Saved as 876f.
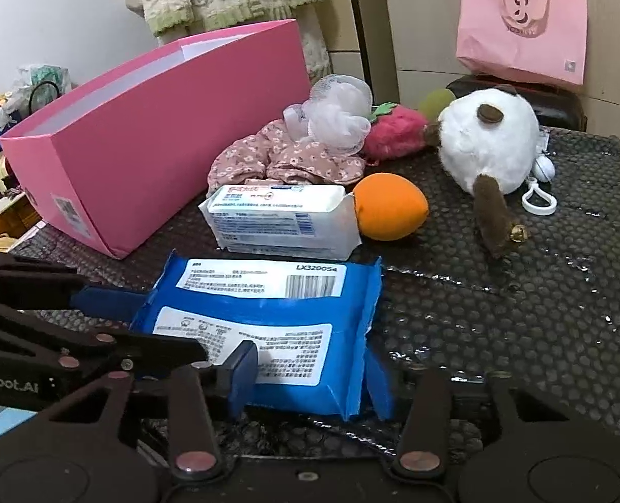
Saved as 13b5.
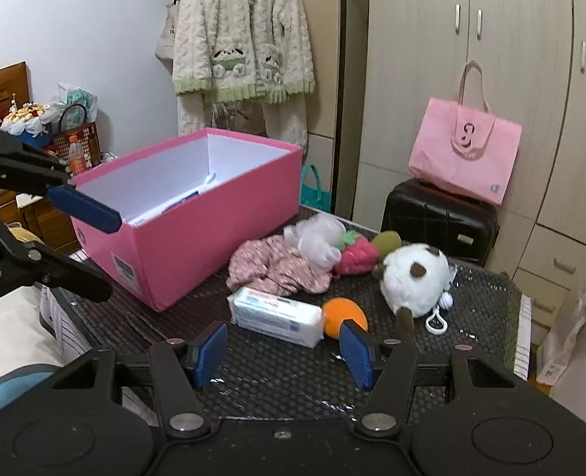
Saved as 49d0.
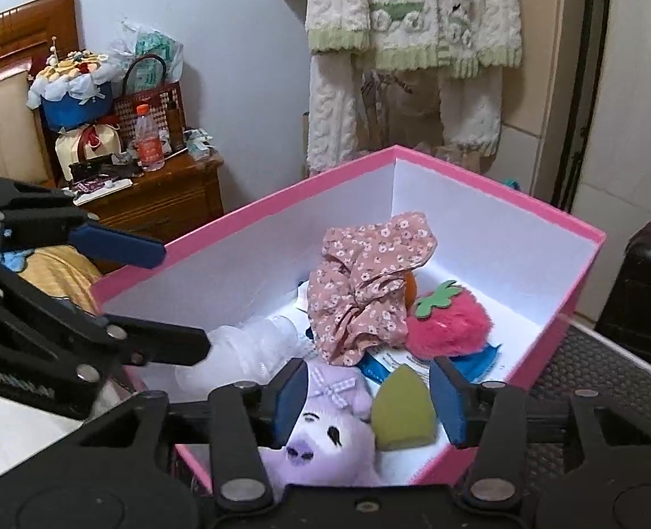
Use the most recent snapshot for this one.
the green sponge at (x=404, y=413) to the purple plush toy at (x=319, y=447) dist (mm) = 57
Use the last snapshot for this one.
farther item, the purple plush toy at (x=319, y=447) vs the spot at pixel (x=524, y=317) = spot at pixel (x=524, y=317)
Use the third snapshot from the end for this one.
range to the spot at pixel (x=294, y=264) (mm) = 190
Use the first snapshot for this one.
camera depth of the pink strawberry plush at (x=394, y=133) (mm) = 280
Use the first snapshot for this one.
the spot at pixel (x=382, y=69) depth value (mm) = 1104
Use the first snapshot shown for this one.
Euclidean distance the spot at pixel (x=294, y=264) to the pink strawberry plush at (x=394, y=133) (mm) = 152
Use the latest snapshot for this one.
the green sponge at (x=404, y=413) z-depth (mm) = 242
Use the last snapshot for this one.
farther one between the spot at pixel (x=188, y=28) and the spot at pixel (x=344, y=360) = spot at pixel (x=188, y=28)
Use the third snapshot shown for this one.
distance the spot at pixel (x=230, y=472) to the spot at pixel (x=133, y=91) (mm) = 1259
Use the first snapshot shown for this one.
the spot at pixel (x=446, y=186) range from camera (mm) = 259
